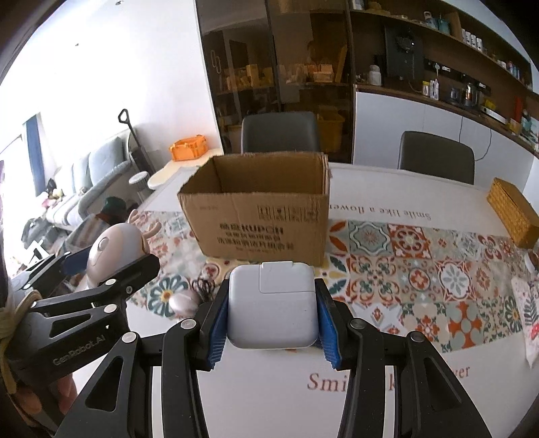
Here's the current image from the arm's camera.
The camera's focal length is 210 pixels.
What's the grasp width for the white square power adapter at x=273, y=306? Measure in m.
Answer: 0.041 meters.
how far away is the silver oval mouse at x=183, y=300 from the camera in this shot
Measure in m.
Answer: 0.298 meters.
What's the distance from my viewpoint to the box at x=259, y=216? Measure in m.
Answer: 0.287 meters.
the depth at the white square power adapter at x=273, y=306? Measure in m.
Answer: 0.088 meters.
